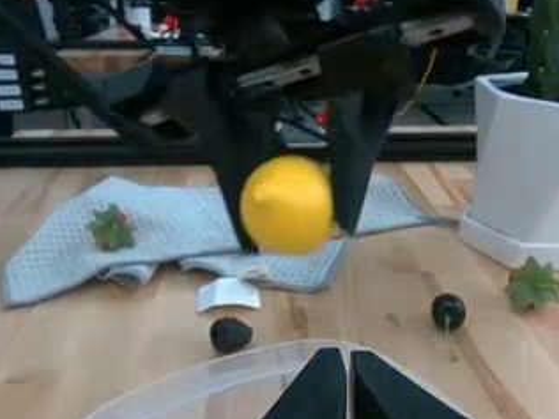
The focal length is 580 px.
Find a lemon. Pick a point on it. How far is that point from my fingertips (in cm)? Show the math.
Where the fingertips would meet: at (361, 374), depth ≈ 10.9 cm
Lemon: at (285, 197), depth ≈ 22.5 cm
Ahead = object depth - fingertip depth = 22.5 - 10.9 = 11.6 cm
Right of the fingertips ≈ -1.8 cm
Down from the fingertips ≈ -4.9 cm
Distance = √(ahead² + right² + down²) = √(11.6² + (-1.8)² + (-4.9)²) = 12.7 cm
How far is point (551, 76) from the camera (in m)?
0.445
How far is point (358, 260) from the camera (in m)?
0.496
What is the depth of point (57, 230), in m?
0.483
